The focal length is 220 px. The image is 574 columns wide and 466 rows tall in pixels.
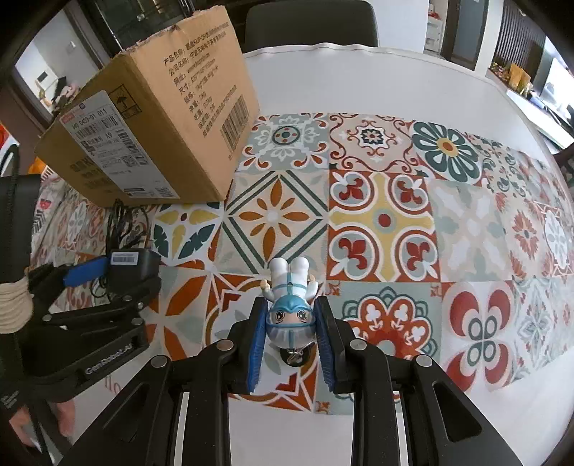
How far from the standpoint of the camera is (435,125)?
0.196 meters

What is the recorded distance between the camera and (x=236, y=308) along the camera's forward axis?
0.160 metres

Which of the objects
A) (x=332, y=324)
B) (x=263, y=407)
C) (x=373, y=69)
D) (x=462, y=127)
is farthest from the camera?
(x=373, y=69)

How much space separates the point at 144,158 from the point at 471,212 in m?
0.281

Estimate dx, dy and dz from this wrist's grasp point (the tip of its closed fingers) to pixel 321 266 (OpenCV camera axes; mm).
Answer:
(22, -22, 32)

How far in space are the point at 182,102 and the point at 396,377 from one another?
0.179 m

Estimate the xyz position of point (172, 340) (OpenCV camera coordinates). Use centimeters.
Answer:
(-10.0, 8.0, 15.7)

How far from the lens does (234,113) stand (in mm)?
176

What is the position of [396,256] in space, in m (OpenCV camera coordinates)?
(0.080, 0.007, 0.154)

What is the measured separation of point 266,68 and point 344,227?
340 millimetres

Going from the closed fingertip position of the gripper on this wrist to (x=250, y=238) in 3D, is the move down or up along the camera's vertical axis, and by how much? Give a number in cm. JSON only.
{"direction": "up", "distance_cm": 4.3}

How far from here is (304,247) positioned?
16.8cm

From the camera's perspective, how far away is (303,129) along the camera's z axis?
216 mm

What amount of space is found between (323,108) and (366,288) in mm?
212

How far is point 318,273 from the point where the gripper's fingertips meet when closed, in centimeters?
4.0

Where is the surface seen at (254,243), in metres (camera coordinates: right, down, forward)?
(-0.028, -0.003, 0.176)

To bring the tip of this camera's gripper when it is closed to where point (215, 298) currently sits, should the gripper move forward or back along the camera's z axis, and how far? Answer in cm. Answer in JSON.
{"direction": "forward", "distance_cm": 3.5}

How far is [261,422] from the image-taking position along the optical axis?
125 millimetres

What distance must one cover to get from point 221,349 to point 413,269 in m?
0.142

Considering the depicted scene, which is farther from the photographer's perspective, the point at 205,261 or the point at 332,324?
the point at 205,261

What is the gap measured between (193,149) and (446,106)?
0.330 metres

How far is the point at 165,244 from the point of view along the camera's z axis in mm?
191

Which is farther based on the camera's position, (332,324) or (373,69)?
(373,69)

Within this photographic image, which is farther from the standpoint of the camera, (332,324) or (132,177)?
(132,177)

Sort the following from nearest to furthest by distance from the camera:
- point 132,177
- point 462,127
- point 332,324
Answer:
point 332,324 → point 132,177 → point 462,127

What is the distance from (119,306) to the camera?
103 mm

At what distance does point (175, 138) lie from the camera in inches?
4.49
